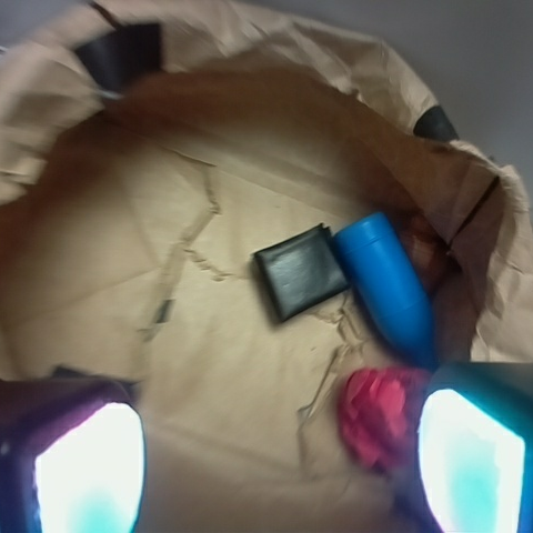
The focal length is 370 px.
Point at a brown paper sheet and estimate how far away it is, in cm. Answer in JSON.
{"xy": [149, 322], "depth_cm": 23.8}
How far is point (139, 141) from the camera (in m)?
0.257
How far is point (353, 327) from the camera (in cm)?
26.6
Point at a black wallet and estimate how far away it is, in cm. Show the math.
Position in the image: (300, 272)
Opposite edges: (264, 289), (336, 257)
Apparent size = √((336 - 264)² + (289 - 257)²) = 79 px
Real size ≈ 5.5 cm
Depth = focal length × real size / apparent size = 370 × 5.5 / 79 = 25.8 cm
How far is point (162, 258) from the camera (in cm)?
25.1
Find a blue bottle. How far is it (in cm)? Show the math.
Position in the image: (391, 287)
Opposite edges: (366, 310), (421, 282)
Apparent size = √((421 - 366)² + (310 - 282)²) = 62 px
Real size ≈ 4.0 cm
Depth = focal length × real size / apparent size = 370 × 4.0 / 62 = 23.9 cm
